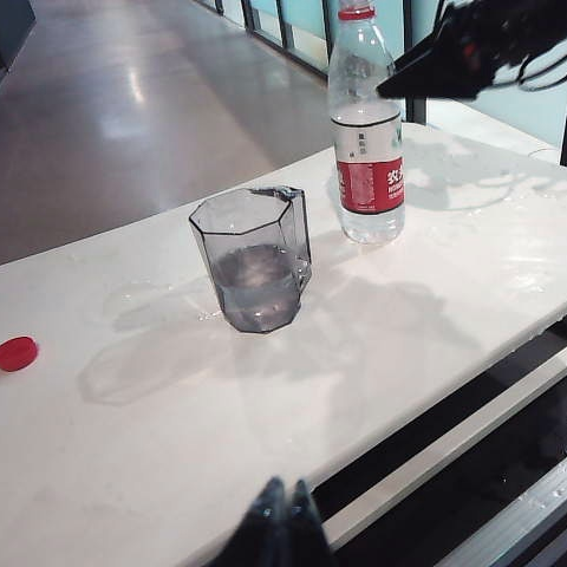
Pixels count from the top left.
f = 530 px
Determine if the end effector, advanced 0.9 m along its pointing direction, would still be short of the bottle at pixel (365, 118). Yes or no?
no
Does the bottle at pixel (365, 118) appear on the right-hand side relative to the gripper? Yes or no?
yes
